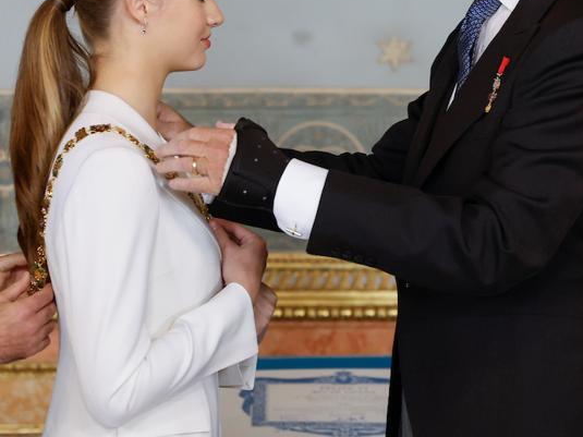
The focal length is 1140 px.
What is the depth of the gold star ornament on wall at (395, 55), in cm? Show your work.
Edge pixels: (378, 55), (412, 55)
Physical size ≈ 12.5 cm
Apparent size = 412 - 378 = 34 px
Distance = focal length · physical size / apparent size = 1140 · 12.5 / 34 = 419.1 cm
